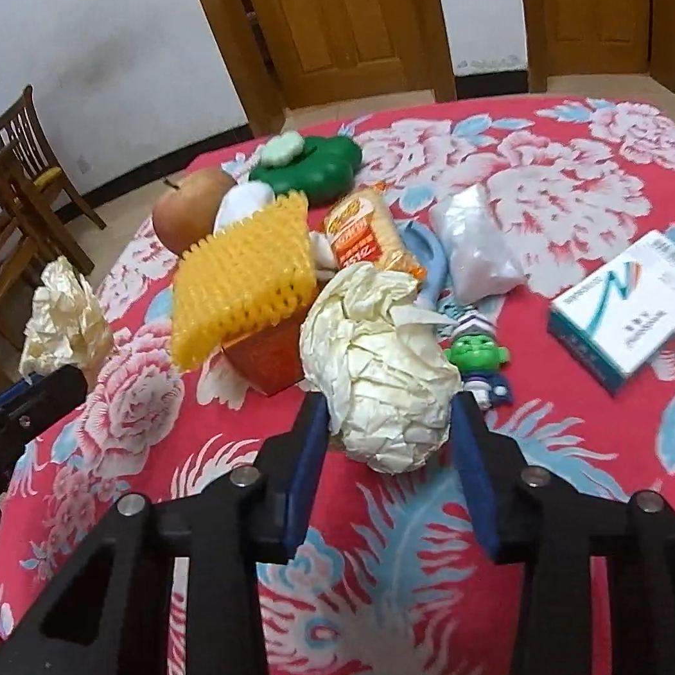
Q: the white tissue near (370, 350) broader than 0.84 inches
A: yes
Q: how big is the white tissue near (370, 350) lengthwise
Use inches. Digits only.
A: 3
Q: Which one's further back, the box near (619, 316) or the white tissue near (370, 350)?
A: box
